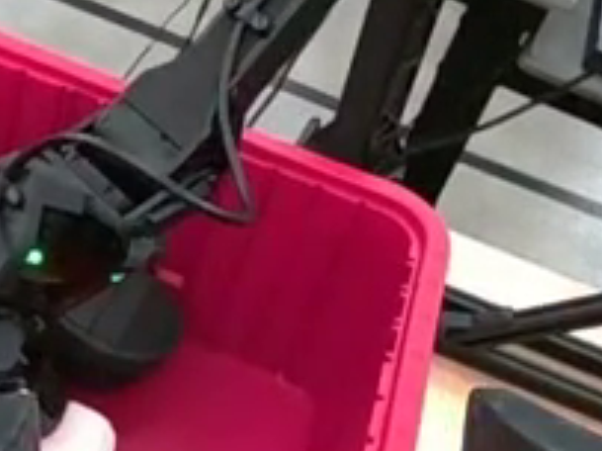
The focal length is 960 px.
is the surface at (x=114, y=280) nearer to camera compared to the surface at (x=280, y=298)
Return JSON.
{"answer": true}
Which would the camera see as farther away: the surface at (x=84, y=422) or the surface at (x=75, y=143)? Return JSON.
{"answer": "surface at (x=84, y=422)"}
Estimate how far from the lens the surface at (x=594, y=446) is. [inches] Return JSON.
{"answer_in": 3.6}
How far apart are the surface at (x=594, y=446) and the surface at (x=351, y=226) in real space, point to point? [inches] Return JSON.
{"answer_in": 23.3}
I'd like to know the distance between the surface at (x=84, y=422) and the surface at (x=114, y=280). [inches] Return JSON.
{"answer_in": 5.9}
